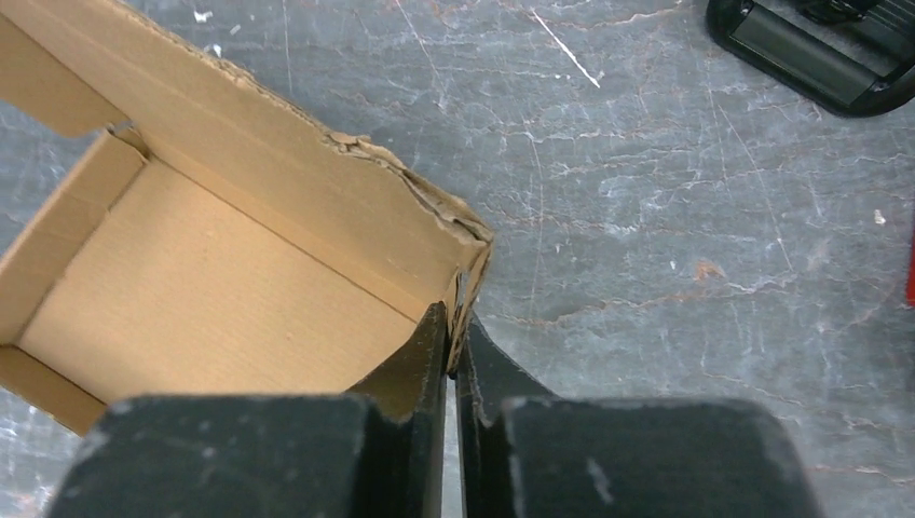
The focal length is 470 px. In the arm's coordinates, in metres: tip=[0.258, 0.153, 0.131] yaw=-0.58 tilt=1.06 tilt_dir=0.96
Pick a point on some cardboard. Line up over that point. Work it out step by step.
Cardboard: at (240, 253)
Where the gripper would land: (441, 325)
Offset right in the picture ≈ -0.115 m
Offset up in the picture ≈ 0.040 m
Picture right, in the arm's axes = (cos(yaw), sin(yaw)) = (cos(-0.58), sin(-0.58)) = (0.836, -0.548)
Picture up, in the arm's axes = (-sin(yaw), cos(yaw)) = (0.548, 0.836)
Move = offset right * picture right + offset up * picture up = -0.115 * (0.836, -0.548) + 0.040 * (0.548, 0.836) = (-0.074, 0.096) m
New position = tip + move = (0.258, 0.153) + (-0.074, 0.096) = (0.184, 0.249) m
Distance to move = sqrt((-0.074)^2 + 0.096^2) = 0.121 m
Lined up before the move (within 0.02 m)? 0.121 >= 0.02, so no
